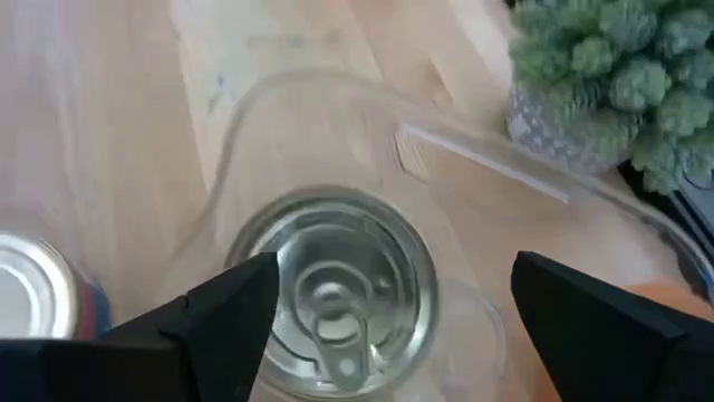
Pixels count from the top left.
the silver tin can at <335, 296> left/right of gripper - Left
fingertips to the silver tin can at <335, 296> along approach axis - 6.7 centimeters
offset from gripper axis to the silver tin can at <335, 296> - Left by 2.3 centimeters / down by 5.7 centimeters
